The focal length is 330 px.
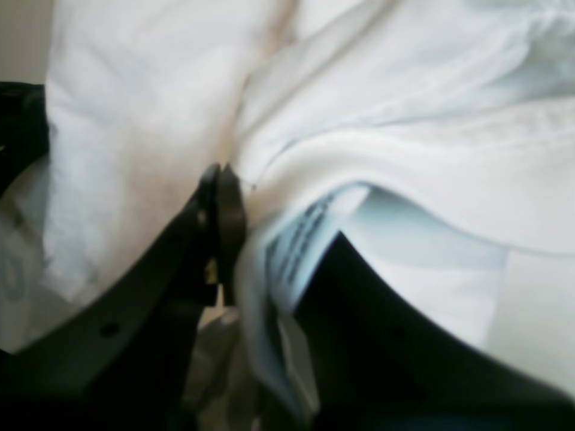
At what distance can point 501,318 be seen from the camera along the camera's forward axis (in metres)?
0.15

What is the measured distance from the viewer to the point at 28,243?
0.775 feet

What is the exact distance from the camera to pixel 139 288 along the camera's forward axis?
6.4 centimetres

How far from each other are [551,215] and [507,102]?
49mm

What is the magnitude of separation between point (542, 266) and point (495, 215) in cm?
3.0

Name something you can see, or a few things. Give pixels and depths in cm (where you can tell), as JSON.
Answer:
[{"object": "printed care label", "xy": [302, 245]}, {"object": "T-shirt", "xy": [436, 149], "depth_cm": 14.0}]

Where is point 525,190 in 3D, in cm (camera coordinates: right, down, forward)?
(9.6, -1.0, 14.5)

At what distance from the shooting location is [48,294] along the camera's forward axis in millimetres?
234

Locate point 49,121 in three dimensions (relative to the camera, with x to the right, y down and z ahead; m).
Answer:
(-0.145, -0.057, 0.185)

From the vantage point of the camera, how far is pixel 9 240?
0.791ft

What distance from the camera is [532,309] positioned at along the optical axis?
0.500 ft

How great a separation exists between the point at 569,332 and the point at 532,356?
0.059 ft

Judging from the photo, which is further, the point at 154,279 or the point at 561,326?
the point at 561,326

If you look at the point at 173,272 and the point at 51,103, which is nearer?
the point at 173,272

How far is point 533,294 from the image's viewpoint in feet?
0.50

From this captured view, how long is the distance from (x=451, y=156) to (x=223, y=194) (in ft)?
0.32

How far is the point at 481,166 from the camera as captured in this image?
144mm
